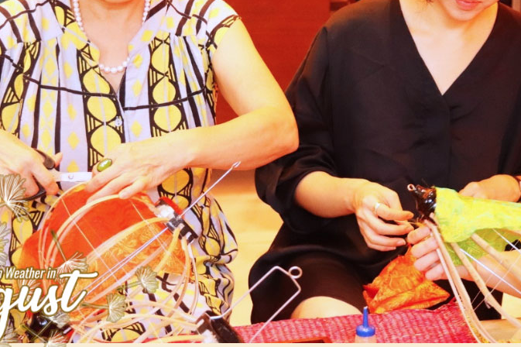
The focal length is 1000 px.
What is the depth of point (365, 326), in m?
1.442
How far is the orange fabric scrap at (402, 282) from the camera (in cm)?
181.3
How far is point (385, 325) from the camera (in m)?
1.509
